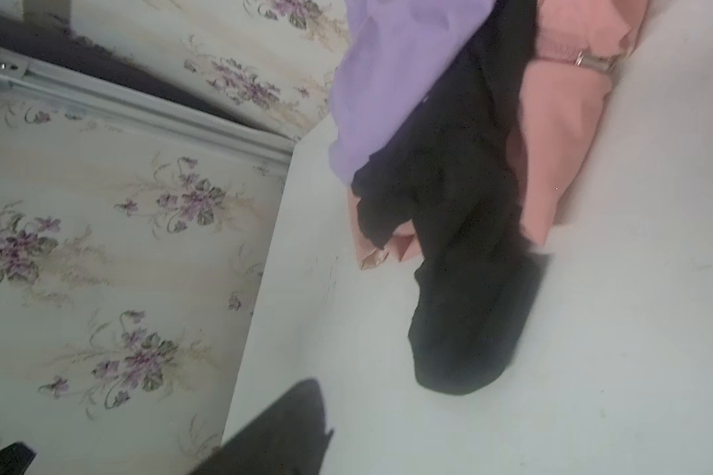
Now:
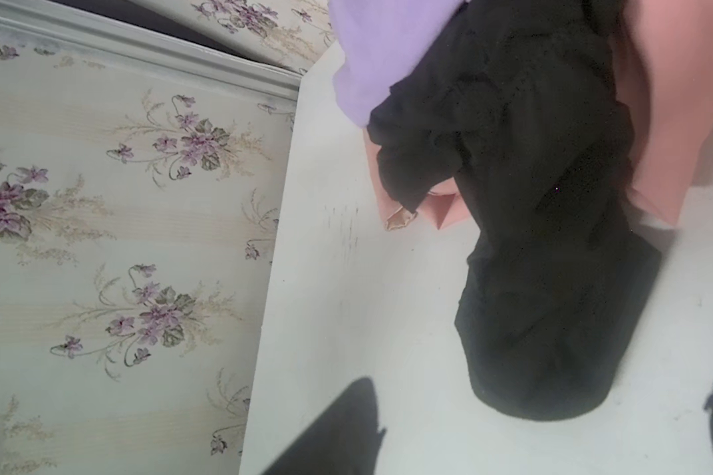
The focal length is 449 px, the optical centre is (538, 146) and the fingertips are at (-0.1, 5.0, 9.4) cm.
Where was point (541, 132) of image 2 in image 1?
[460, 187]
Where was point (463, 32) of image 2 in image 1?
[418, 121]
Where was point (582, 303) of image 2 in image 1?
[492, 306]
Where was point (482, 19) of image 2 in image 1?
[430, 114]
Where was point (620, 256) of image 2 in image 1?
[514, 271]
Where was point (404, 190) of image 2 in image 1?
[375, 231]
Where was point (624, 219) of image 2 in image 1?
[516, 247]
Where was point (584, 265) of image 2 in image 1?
[490, 276]
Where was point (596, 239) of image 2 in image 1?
[495, 258]
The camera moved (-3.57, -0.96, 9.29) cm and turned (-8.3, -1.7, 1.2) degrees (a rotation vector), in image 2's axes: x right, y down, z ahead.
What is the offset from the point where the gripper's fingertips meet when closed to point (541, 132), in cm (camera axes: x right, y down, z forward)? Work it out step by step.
Same point in image 1: (460, 187)
Lens distortion: small
Without the rotation = (460, 187) rotated by (8.3, 1.7, -1.2) degrees = (474, 123)
Disparity in x = 474 - 541 = -67 px
Pixels from centre = 474 - 538 = -64 px
Depth = (focal length * move right - pixels from centre * move ahead) / disparity = (449 * (-3.57) - (-64) * 9.29) / (-67) = (-1602.93 - (-594.56)) / (-67) = -1008.37 / (-67) = 15.1 cm
Right of the camera = (x - centre x) * depth / focal length = (541 - 538) * 15.1 / 449 = 0.1 cm
Down from the camera = (y - centre y) * depth / focal length = (132 - 146) * 15.1 / 449 = -0.5 cm
From the fingertips = (right, down, depth) - fingertips = (0.1, -0.5, 15.1) - (-0.1, 5.0, 9.4) = (0.2, -5.5, 5.7) cm
Is that point where the fingertips would close? no
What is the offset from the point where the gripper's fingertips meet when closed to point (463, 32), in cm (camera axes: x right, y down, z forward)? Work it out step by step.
Same point in image 1: (418, 121)
Lens distortion: small
Without the rotation = (418, 121) rotated by (8.3, 1.7, -1.2) degrees = (429, 58)
Disparity in x = 429 - 463 = -34 px
Pixels from centre = 429 - 538 = -109 px
Depth = (focal length * move right - pixels from centre * move ahead) / disparity = (449 * (-3.57) - (-109) * 9.29) / (-34) = (-1602.93 - (-1012.61)) / (-34) = -590.32 / (-34) = 17.4 cm
Right of the camera ~ -2.9 cm
Down from the camera ~ -4.1 cm
From the fingertips = (right, down, depth) - fingertips = (-2.9, -4.1, 17.4) - (-0.1, 5.0, 9.4) = (-2.8, -9.1, 8.0) cm
Is that point where the fingertips would close? no
